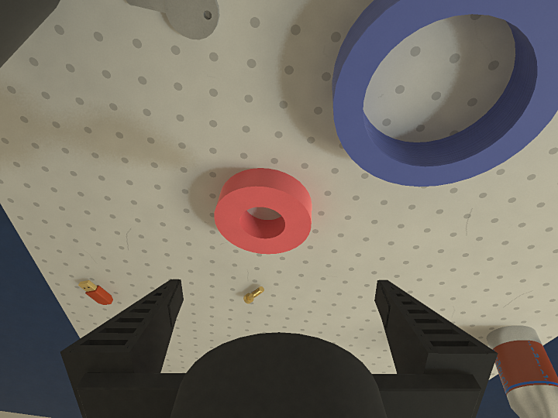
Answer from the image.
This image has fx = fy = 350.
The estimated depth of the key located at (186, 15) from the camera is 6.6 in.
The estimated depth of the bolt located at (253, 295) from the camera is 13.0 in.
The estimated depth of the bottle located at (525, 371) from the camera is 12.3 in.
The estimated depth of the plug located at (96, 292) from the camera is 13.8 in.
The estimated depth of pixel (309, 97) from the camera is 7.7 in.
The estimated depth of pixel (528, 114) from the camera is 6.5 in.
